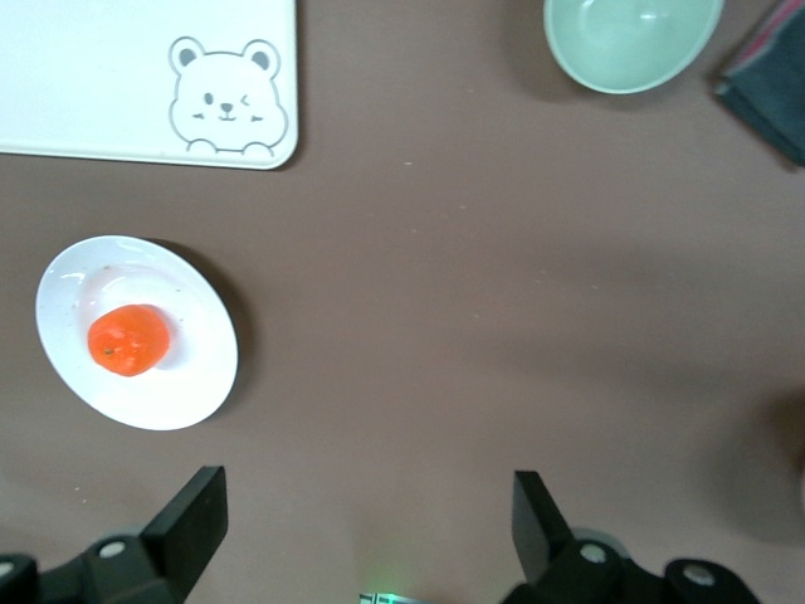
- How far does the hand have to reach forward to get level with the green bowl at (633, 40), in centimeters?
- 25.5 centimeters
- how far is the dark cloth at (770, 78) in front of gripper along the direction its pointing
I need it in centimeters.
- 23.9 centimeters
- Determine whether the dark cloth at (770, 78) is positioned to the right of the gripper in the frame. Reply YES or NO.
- YES
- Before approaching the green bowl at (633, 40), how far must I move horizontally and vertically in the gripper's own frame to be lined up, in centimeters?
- 19.8 centimeters to the right, 24.5 centimeters up
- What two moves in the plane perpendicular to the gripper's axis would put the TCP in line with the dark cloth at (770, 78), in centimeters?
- 30.0 centimeters to the right, 21.1 centimeters up
